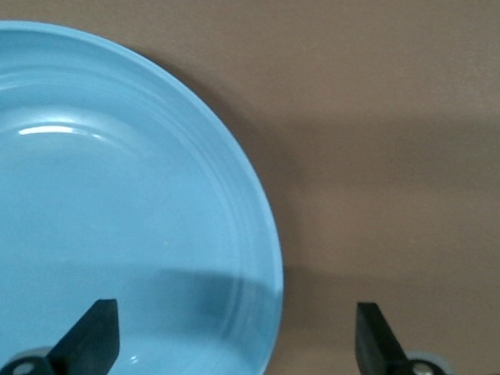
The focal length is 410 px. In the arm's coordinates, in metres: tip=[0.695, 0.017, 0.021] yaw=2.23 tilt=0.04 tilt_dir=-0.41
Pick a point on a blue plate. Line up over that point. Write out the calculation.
Blue plate: at (88, 182)
Spot straight below the gripper: (242, 303)
Offset right in the image ~ -0.065 m
Offset up in the image ~ 0.052 m
Image right, in the arm's axes = (cos(yaw), sin(yaw)) = (cos(2.23), sin(2.23)) = (-0.612, 0.790)
Image up, in the arm's axes = (-sin(yaw), cos(yaw)) = (-0.790, -0.612)
Move = offset right * image right + offset up * image up = -0.065 * (-0.612, 0.790) + 0.052 * (-0.790, -0.612) = (-0.001, -0.083) m
Target = tip + move = (0.695, 0.017) + (-0.001, -0.083) = (0.694, -0.066) m
Length of the move = sqrt((-0.001)**2 + (-0.083)**2) = 0.083 m
Lined up to begin with (within 0.02 m)? 0.083 >= 0.02, so no
